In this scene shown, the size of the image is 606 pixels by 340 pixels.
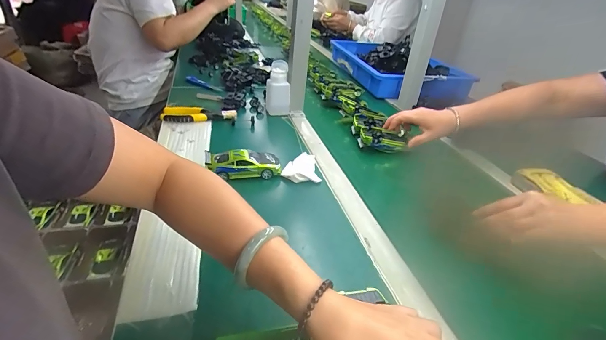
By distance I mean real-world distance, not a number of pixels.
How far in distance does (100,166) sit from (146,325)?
0.555 feet

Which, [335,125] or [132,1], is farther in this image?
[132,1]

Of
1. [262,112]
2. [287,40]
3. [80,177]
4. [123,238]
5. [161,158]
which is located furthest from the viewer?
[287,40]

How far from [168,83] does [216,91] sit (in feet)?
1.22

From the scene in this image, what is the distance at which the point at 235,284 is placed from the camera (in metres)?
0.37

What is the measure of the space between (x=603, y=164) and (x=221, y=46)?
130.6 cm

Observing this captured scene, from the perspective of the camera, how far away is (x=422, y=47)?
914mm

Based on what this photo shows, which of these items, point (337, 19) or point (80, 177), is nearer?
point (80, 177)

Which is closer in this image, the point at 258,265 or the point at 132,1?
the point at 258,265

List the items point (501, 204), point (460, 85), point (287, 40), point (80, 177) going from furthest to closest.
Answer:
point (287, 40) > point (460, 85) > point (501, 204) > point (80, 177)

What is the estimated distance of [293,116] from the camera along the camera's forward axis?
814 millimetres

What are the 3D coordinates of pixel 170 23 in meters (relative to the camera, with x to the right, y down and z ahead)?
(-0.442, -0.490, 1.055)

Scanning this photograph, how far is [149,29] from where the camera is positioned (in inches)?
41.71

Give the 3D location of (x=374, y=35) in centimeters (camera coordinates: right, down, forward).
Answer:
(34.0, -63.8, 149.4)

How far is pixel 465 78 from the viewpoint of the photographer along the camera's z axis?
1.01 meters

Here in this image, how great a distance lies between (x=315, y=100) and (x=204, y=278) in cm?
73.7

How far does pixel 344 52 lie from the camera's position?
1.23m

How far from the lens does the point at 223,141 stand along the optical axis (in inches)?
29.43

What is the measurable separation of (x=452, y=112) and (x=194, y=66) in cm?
88.9

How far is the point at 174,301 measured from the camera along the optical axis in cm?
34.5

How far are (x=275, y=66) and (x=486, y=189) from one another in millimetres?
560

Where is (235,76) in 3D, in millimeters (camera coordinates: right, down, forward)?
(-205, -283, 958)

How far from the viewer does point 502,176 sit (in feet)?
2.09
